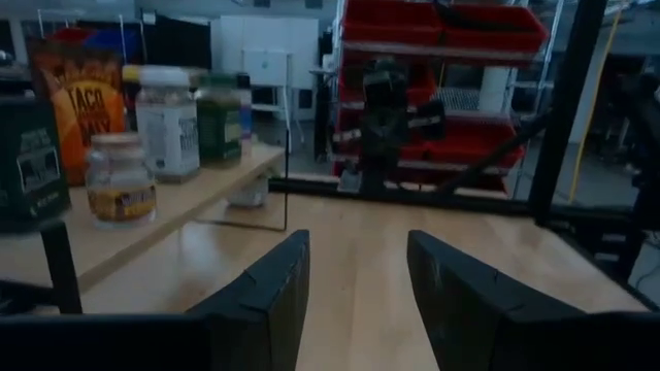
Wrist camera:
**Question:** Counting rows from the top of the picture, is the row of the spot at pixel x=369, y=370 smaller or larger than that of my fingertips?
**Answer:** The row number is larger for the spot at pixel x=369, y=370.

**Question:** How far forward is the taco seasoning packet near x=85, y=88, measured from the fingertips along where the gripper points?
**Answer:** Approx. 20.3 centimeters.

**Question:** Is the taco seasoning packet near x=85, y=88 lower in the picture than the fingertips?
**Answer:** No.

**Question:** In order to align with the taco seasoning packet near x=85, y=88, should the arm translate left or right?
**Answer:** From what I can see, left.

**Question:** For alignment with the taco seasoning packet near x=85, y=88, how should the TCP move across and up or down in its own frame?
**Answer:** Move the gripper 22.6 centimeters to the left and 4.0 centimeters up.

